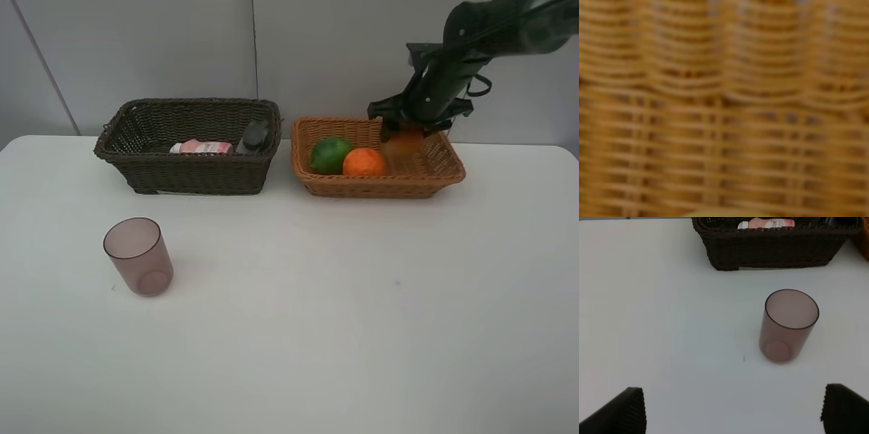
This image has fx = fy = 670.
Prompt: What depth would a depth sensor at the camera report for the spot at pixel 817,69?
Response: 20.3 centimeters

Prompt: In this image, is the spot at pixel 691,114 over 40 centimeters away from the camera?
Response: no

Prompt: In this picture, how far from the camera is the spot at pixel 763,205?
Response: 21.1 centimeters

